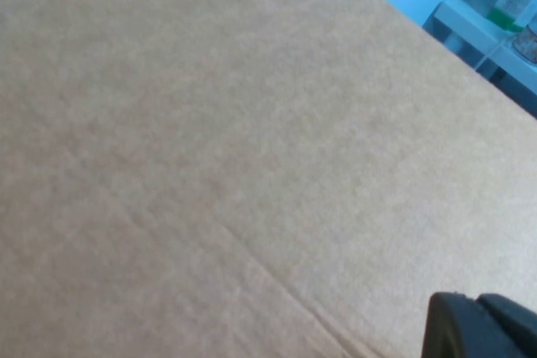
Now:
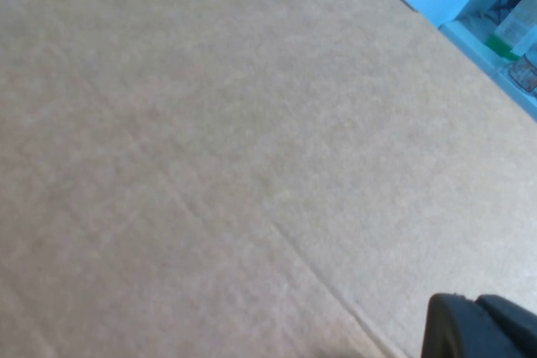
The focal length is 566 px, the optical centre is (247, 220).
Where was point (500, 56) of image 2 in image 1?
[503, 29]
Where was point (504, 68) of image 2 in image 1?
[508, 41]
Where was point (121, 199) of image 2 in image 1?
[58, 218]
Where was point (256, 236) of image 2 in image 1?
[205, 242]
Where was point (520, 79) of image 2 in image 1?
[525, 50]
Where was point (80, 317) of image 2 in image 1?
[13, 343]
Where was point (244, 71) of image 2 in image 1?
[192, 75]
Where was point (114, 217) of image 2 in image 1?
[51, 238]
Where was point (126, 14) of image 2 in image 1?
[65, 30]
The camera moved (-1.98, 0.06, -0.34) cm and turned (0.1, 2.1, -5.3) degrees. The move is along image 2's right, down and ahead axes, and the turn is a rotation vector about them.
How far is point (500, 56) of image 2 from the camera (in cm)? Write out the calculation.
Same point in image 1: (503, 29)
Lens distortion: small
Corrected for the turn = (503, 29) rotated by (-0.1, -2.1, 5.3) degrees = (494, 56)
Shift in x = 494 - 500 = -6 px, too small to triangulate
Depth by eye ~ 198.0 cm
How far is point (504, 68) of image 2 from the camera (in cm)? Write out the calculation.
Same point in image 1: (508, 41)
Lens distortion: small
Corrected for the turn = (508, 41) rotated by (-0.1, -2.1, 5.3) degrees = (498, 69)
Shift in x = 498 - 504 = -6 px, too small to triangulate
Depth by eye ~ 183.1 cm
